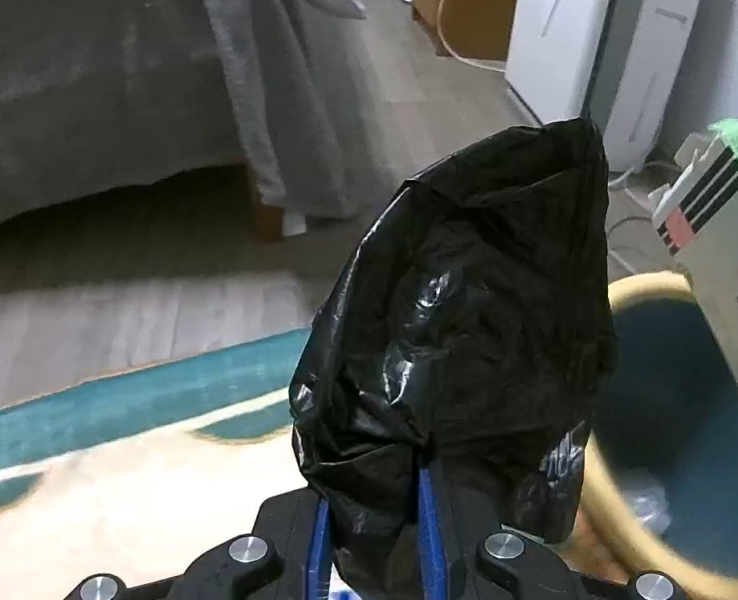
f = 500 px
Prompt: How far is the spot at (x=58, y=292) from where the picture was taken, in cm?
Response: approx. 66.6cm

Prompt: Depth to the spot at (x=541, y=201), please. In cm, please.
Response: approx. 12.3cm

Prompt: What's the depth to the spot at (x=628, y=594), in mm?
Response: approx. 61mm

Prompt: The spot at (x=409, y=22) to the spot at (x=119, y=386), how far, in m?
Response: approx. 1.777m

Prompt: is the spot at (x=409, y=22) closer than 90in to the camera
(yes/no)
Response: yes

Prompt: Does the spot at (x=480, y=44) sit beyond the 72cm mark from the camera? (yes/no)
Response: yes

